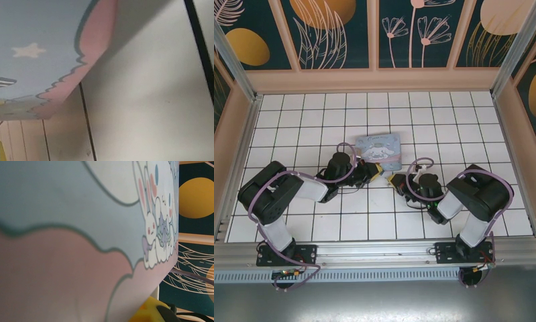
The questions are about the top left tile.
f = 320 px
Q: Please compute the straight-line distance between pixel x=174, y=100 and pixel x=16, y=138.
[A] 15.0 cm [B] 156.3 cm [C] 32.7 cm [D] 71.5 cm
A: C
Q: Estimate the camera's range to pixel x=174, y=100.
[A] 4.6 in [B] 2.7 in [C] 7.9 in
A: A
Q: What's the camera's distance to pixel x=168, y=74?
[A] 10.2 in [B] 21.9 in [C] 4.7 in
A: C
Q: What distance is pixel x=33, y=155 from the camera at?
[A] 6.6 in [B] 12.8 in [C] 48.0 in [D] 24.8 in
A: B
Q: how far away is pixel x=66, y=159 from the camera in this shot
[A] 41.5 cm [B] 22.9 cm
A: B
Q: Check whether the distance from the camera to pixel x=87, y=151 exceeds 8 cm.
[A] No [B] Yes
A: B
